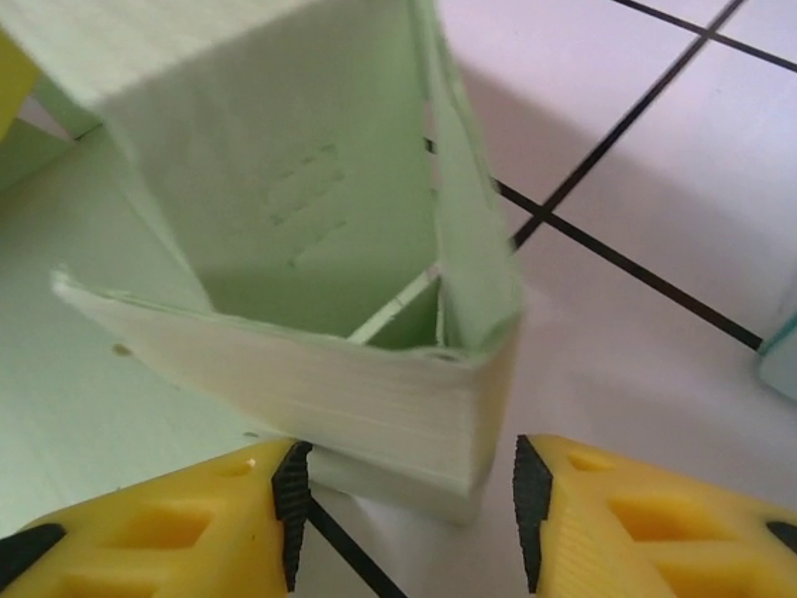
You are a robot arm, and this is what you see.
fingertip offset to the paper box at (x=261, y=66): 1.6cm to the left, then 6.5cm up, then 0.9cm back
